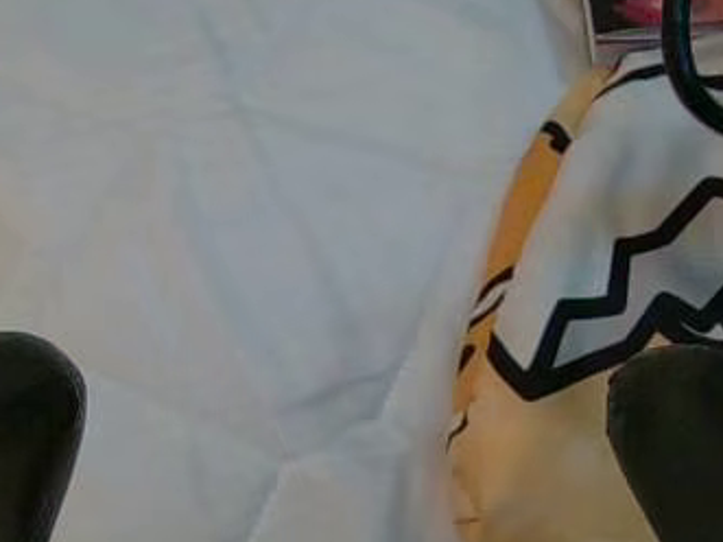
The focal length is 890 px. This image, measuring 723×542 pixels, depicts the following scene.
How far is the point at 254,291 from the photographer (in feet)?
0.919

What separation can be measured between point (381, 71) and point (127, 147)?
0.321ft

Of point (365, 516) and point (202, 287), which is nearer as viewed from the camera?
point (365, 516)

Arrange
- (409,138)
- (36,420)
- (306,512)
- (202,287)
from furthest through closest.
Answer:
(409,138) → (202,287) → (306,512) → (36,420)

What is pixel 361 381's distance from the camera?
0.871ft

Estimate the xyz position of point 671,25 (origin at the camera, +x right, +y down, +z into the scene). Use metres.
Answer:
(0.079, -0.063, 0.237)

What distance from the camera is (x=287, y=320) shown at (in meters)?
0.275

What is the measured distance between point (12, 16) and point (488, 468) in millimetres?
269

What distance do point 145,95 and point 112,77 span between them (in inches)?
0.70

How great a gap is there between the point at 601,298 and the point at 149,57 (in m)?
0.196

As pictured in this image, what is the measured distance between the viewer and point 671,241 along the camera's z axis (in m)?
0.268

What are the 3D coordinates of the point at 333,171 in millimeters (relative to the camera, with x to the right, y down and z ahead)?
(-10, -34, 307)

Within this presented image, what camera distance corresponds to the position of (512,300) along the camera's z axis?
0.263m

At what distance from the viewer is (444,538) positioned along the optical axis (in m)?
0.250

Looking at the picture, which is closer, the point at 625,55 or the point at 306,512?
the point at 306,512

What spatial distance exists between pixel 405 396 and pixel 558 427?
0.146 ft

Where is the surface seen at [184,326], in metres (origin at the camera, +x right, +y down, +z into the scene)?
(-0.056, 0.018, 0.273)

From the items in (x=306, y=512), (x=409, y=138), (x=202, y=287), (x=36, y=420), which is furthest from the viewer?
(x=409, y=138)

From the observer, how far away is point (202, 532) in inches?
9.53

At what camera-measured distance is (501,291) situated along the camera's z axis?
269 mm

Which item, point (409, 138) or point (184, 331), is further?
point (409, 138)

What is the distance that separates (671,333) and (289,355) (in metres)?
0.110

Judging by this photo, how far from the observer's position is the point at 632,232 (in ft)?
0.886
